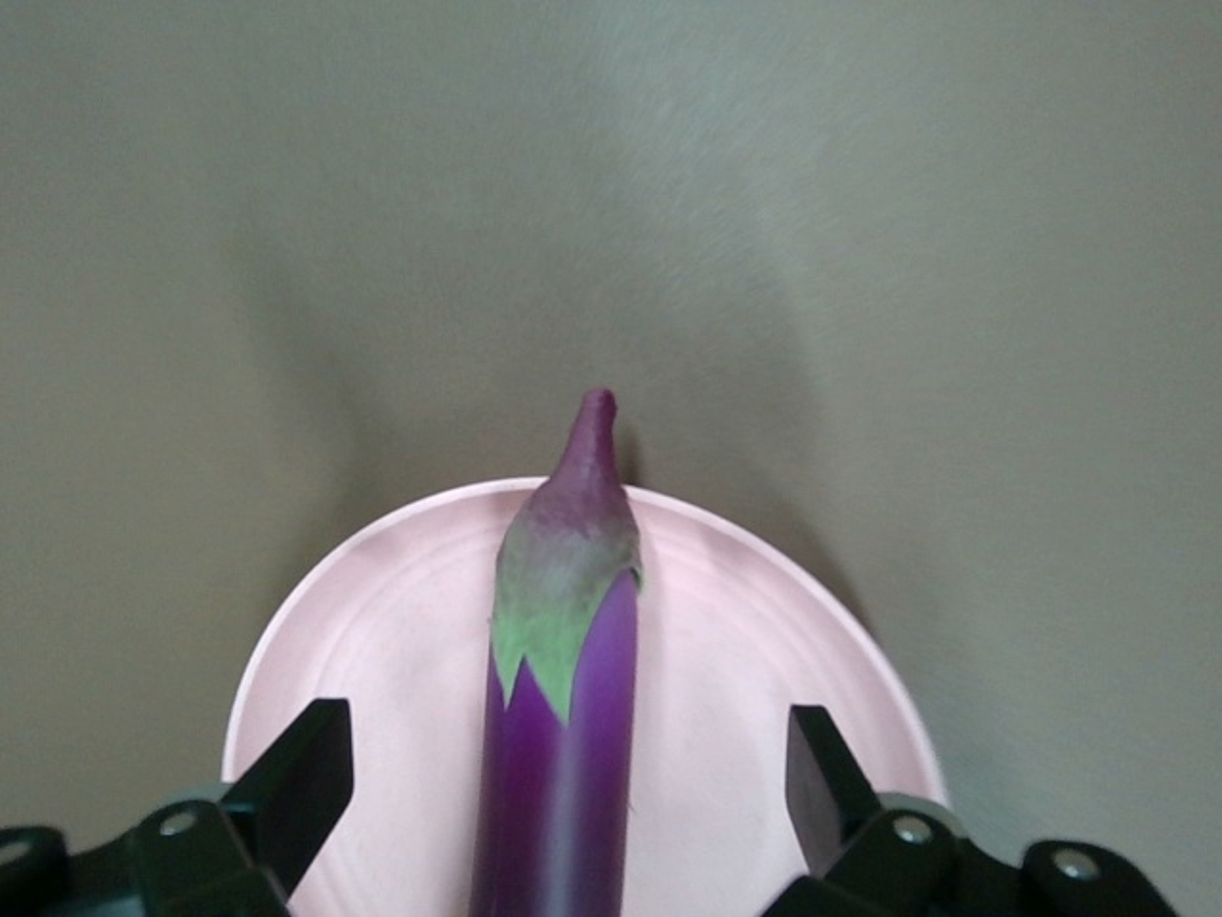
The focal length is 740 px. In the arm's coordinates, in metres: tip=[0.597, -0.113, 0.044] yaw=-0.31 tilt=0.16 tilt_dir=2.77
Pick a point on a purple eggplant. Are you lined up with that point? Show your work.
Purple eggplant: pixel (562, 660)
Where the gripper would land: (570, 746)
Offset right in the image ≈ -0.001 m
Offset up in the image ≈ 0.022 m
Image right, in the arm's axes = (cos(yaw), sin(yaw)) = (cos(-0.31), sin(-0.31)) = (0.952, -0.305)
Image up, in the arm's axes = (-sin(yaw), cos(yaw)) = (0.305, 0.952)
Move = offset right × image right + offset up × image up = -0.001 × (0.952, -0.305) + 0.022 × (0.305, 0.952) = (0.006, 0.021) m
New position = tip + move = (0.597, -0.113) + (0.006, 0.021) = (0.603, -0.092) m
Distance to move = √(0.006² + 0.021²) = 0.022 m
Lined up (within 0.02 m)? 0.022 ≥ 0.02, so no
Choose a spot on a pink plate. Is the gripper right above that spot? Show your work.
Pink plate: pixel (384, 629)
Where the gripper would land: (570, 746)
Offset right in the image ≈ -0.065 m
Offset up in the image ≈ 0.012 m
Image right, in the arm's axes = (cos(yaw), sin(yaw)) = (cos(-0.31), sin(-0.31)) = (0.952, -0.305)
Image up, in the arm's axes = (-sin(yaw), cos(yaw)) = (0.305, 0.952)
Move = offset right × image right + offset up × image up = -0.065 × (0.952, -0.305) + 0.012 × (0.305, 0.952) = (-0.058, 0.031) m
New position = tip + move = (0.597, -0.113) + (-0.058, 0.031) = (0.539, -0.082) m
Distance to move = √((-0.058)² + 0.031²) = 0.066 m
Lined up (within 0.02 m)? 0.066 ≥ 0.02, so no
